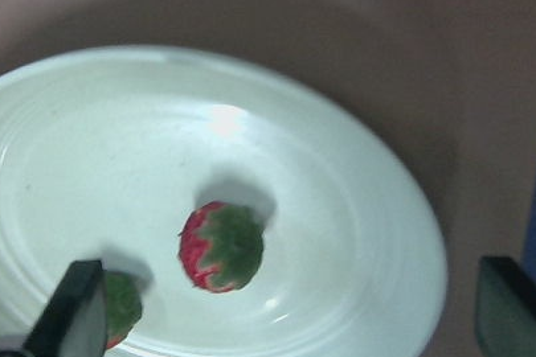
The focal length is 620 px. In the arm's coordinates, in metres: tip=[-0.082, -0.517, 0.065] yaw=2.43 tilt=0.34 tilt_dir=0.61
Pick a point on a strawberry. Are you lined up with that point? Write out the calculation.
Strawberry: pixel (221, 249)
Going straight down, the gripper lands at: (296, 149)
Offset right in the image ≈ -0.024 m
Offset up in the image ≈ -0.032 m
Image right, in the arm's axes = (cos(yaw), sin(yaw)) = (cos(2.43), sin(2.43)) = (-0.757, 0.653)
Image up, in the arm's axes = (-sin(yaw), cos(yaw)) = (-0.653, -0.757)
Move = offset right × image right + offset up × image up = -0.024 × (-0.757, 0.653) + (-0.032) × (-0.653, -0.757) = (0.039, 0.009) m
Goal = tip + move = (-0.082, -0.517) + (0.039, 0.009) = (-0.043, -0.508) m
Length of the move = √(0.039² + 0.009²) = 0.040 m
Lined up (within 0.02 m)? 0.040 ≥ 0.02, so no
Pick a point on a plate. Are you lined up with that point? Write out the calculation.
Plate: pixel (85, 155)
Going straight down, the gripper lands at: (296, 149)
Offset right in the image ≈ -0.077 m
Offset up in the image ≈ -0.009 m
Image right, in the arm's axes = (cos(yaw), sin(yaw)) = (cos(2.43), sin(2.43)) = (-0.757, 0.653)
Image up, in the arm's axes = (-sin(yaw), cos(yaw)) = (-0.653, -0.757)
Move = offset right × image right + offset up × image up = -0.077 × (-0.757, 0.653) + (-0.009) × (-0.653, -0.757) = (0.064, -0.043) m
Goal = tip + move = (-0.082, -0.517) + (0.064, -0.043) = (-0.018, -0.560) m
Length of the move = √(0.064² + (-0.043)²) = 0.077 m
Lined up (within 0.02 m)? 0.077 ≥ 0.02, so no
